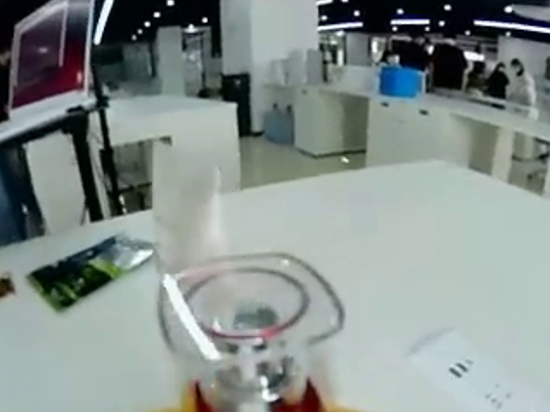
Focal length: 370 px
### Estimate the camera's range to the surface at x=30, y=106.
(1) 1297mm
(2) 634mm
2

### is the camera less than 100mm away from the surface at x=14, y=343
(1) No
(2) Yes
1

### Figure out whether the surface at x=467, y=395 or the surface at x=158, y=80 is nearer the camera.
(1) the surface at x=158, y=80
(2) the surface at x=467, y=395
2

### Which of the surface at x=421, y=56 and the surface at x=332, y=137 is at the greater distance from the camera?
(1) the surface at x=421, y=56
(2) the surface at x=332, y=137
1

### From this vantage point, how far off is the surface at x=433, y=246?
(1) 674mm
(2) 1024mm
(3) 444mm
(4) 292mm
3

